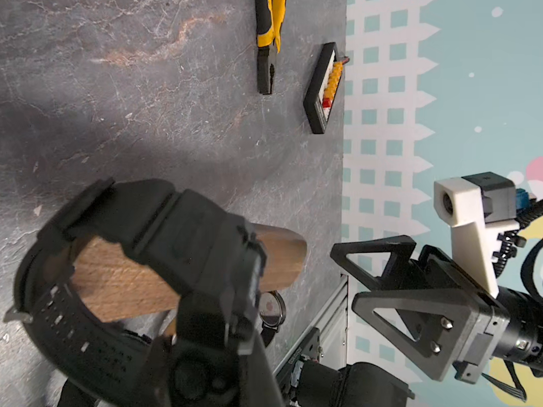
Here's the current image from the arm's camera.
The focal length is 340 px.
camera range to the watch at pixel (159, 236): 3.6 inches.
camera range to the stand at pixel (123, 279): 5.9 inches.
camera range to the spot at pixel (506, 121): 26.9 inches.
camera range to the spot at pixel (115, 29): 8.4 inches.
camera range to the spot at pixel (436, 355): 12.4 inches.
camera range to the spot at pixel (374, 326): 12.6 inches.
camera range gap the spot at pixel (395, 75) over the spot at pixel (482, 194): 17.0 inches.
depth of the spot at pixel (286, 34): 18.2 inches.
